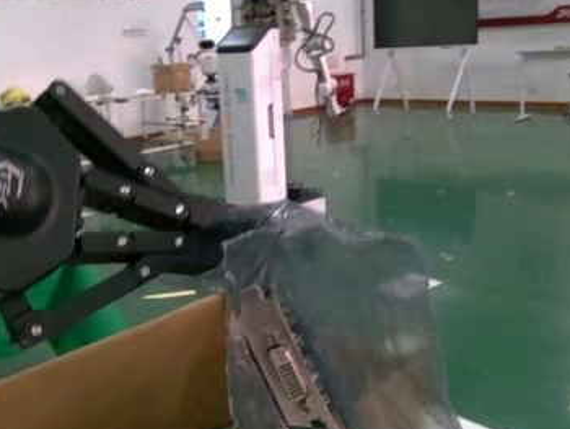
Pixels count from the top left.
the spot at pixel (x=240, y=201) depth from viewpoint:
11 ft.
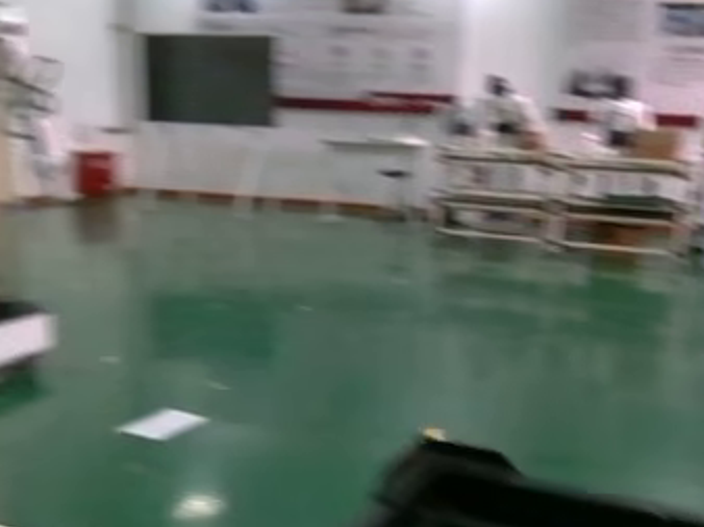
the spot at pixel (x=702, y=228) depth from viewpoint:
19 ft.
